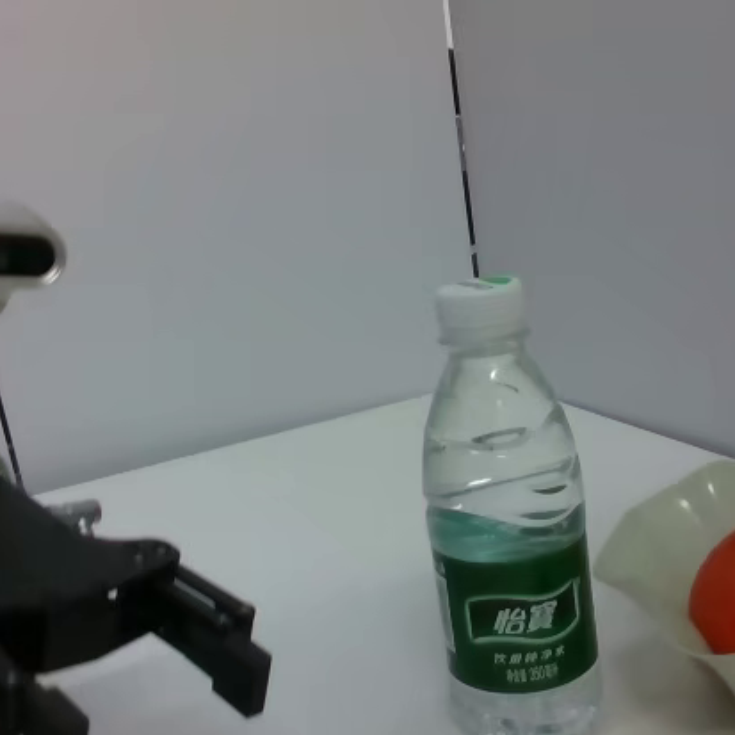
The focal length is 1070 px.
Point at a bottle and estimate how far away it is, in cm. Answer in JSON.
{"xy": [500, 458], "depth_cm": 38.2}
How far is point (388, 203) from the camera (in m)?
0.891
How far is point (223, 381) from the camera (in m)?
0.881
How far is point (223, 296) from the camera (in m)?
0.865
